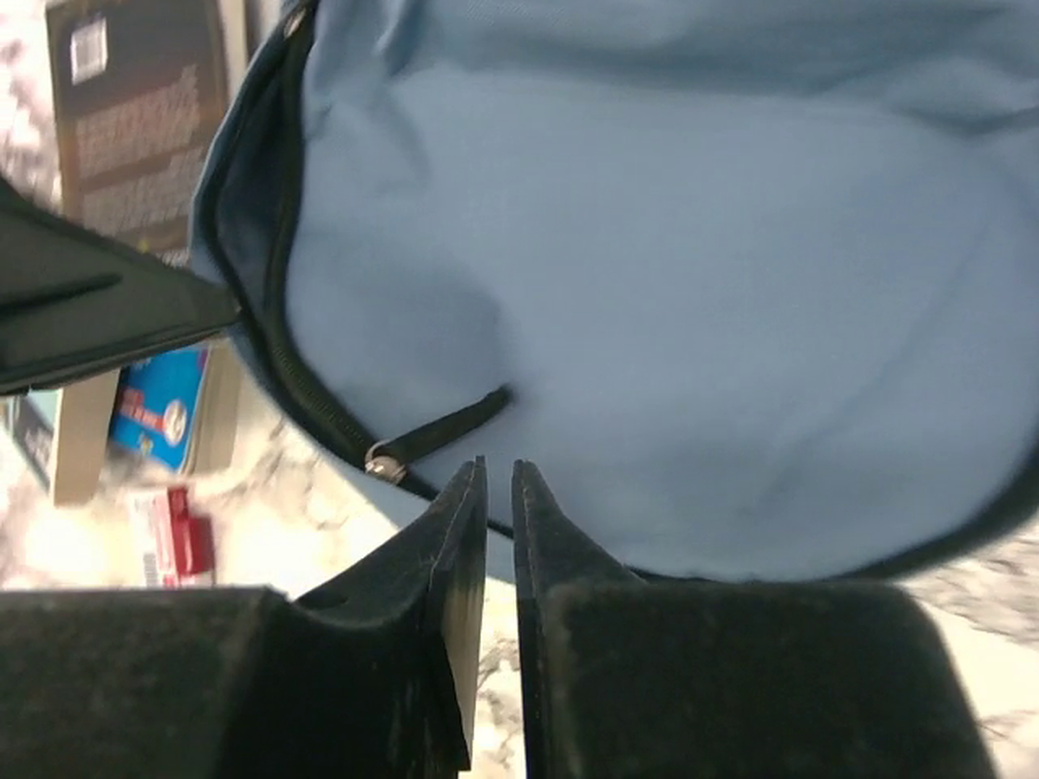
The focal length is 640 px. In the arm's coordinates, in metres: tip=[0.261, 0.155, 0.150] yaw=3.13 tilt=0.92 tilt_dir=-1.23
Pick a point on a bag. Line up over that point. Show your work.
Bag: pixel (694, 255)
Going straight down, the gripper lands at: (621, 437)
Offset right in the image ≈ 0.025 m
Offset up in the image ≈ 0.067 m
Image right, in the arm's axes = (cos(yaw), sin(yaw)) = (cos(3.13), sin(3.13)) = (-1.000, 0.012)
Image up, in the arm's axes = (-sin(yaw), cos(yaw)) = (-0.012, -1.000)
Move = offset right · image right + offset up · image up = 0.025 · (-1.000, 0.012) + 0.067 · (-0.012, -1.000) = (-0.026, -0.067) m
Target = tip + move = (0.261, 0.155) + (-0.026, -0.067) = (0.235, 0.088) m
Distance to move = √((-0.026)² + (-0.067)²) = 0.072 m
Lined up before the move (within 0.02 m)? 0.072 ≥ 0.02, so no
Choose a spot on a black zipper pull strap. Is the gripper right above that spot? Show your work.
Black zipper pull strap: pixel (387, 461)
Going straight down, the gripper lands at: (621, 437)
Offset right in the image ≈ -0.067 m
Offset up in the image ≈ -0.005 m
Image right, in the arm's axes = (cos(yaw), sin(yaw)) = (cos(3.13), sin(3.13)) = (-1.000, 0.012)
Image up, in the arm's axes = (-sin(yaw), cos(yaw)) = (-0.012, -1.000)
Move = offset right · image right + offset up · image up = -0.067 · (-1.000, 0.012) + (-0.005) · (-0.012, -1.000) = (0.067, 0.004) m
Target = tip + move = (0.261, 0.155) + (0.067, 0.004) = (0.328, 0.159) m
Distance to move = √(0.067² + 0.004²) = 0.067 m
Lined up (within 0.02 m)? 0.067 ≥ 0.02, so no
